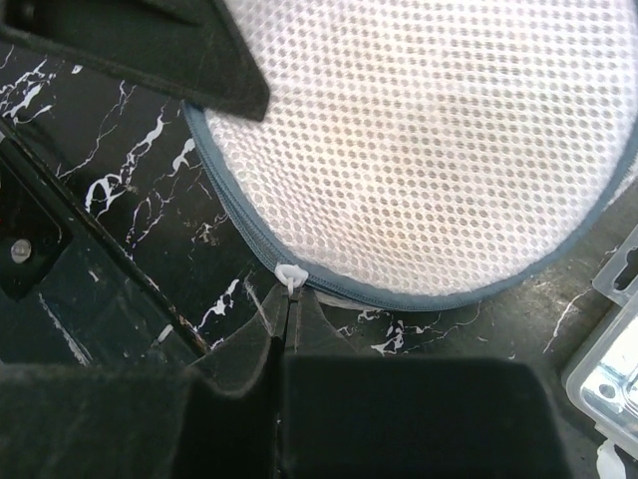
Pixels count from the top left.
- Measure the straight-line distance from the point at (245, 59) to the point at (247, 222). (Unit: millimetres)
- 53mm.
- Work out how far the point at (201, 108) is from the camera's viewpoint. (Unit: millimetres)
- 151mm.
- Work out how far the point at (247, 222) is from the camera's viewpoint. (Unit: millimetres)
- 140mm.
